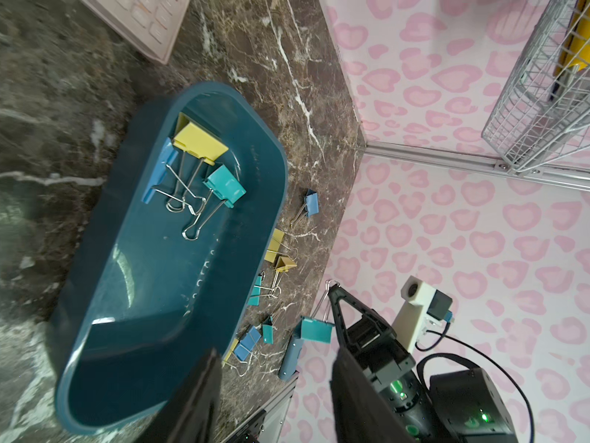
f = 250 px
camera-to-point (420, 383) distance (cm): 31.3
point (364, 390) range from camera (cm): 7.5
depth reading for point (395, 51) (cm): 45.5
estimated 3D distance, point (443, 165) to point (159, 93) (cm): 78.1
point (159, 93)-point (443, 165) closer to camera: point (159, 93)
